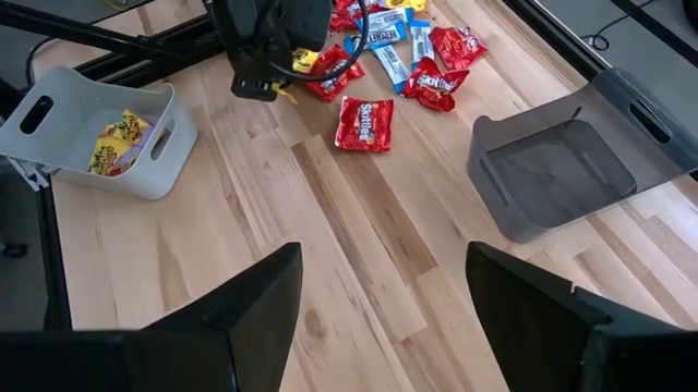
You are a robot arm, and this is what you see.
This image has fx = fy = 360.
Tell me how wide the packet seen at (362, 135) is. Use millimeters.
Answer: About 67 mm
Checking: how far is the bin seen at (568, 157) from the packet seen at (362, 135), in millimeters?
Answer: About 260 mm
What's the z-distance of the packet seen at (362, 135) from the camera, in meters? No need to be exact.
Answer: About 0.47 m
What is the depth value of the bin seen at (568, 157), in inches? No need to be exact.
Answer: About 17 in
